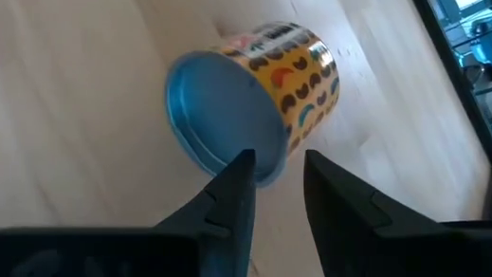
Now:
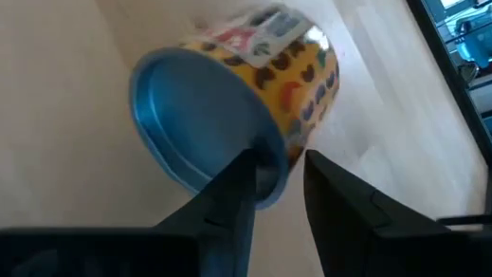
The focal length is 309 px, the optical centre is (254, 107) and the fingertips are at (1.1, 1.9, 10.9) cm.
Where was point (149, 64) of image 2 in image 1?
[182, 65]
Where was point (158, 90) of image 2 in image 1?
[188, 88]
